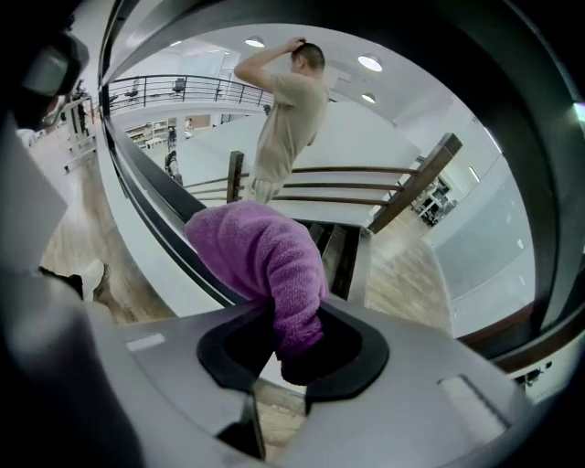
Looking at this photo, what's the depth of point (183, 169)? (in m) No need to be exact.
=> 2.51 m.
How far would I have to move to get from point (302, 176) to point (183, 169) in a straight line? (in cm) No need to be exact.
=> 298 cm.
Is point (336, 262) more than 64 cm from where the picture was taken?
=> Yes.
